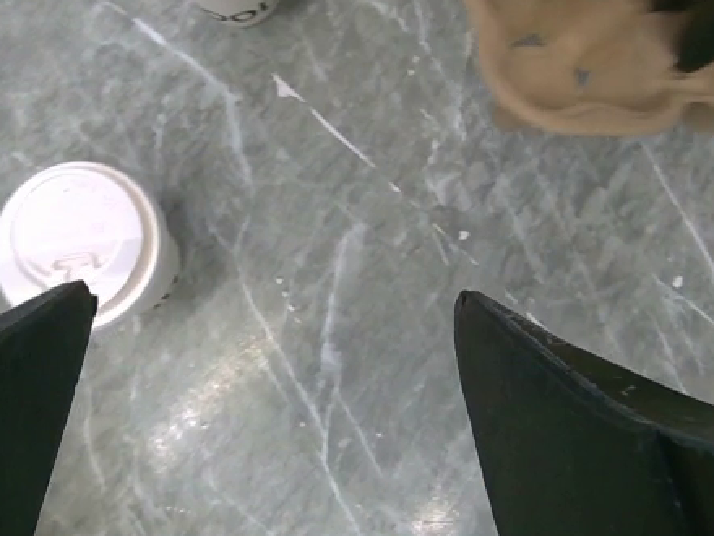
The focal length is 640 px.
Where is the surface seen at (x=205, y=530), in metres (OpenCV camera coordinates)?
(-0.098, 0.168, 0.410)

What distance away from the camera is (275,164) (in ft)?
1.439

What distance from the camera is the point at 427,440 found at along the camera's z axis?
423 millimetres

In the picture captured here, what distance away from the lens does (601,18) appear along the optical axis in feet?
1.100

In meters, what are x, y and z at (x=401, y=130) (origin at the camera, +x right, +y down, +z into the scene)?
(0.031, -0.096, 0.445)

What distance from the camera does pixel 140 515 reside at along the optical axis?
0.409m

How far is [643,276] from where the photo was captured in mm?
441

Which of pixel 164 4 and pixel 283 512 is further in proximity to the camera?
pixel 164 4

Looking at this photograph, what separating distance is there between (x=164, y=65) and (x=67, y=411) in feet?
1.197

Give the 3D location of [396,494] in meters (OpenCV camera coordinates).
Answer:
(0.024, 0.144, 0.418)

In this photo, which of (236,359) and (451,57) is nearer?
(236,359)

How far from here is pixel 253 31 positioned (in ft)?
1.473

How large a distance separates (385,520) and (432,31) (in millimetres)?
334

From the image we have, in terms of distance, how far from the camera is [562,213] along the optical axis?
44.3cm

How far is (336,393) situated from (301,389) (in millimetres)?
24

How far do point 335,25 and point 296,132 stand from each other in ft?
0.281

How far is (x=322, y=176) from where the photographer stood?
17.29 inches

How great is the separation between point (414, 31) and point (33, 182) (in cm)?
28.2

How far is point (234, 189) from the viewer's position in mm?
436

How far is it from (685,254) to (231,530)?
0.349 metres
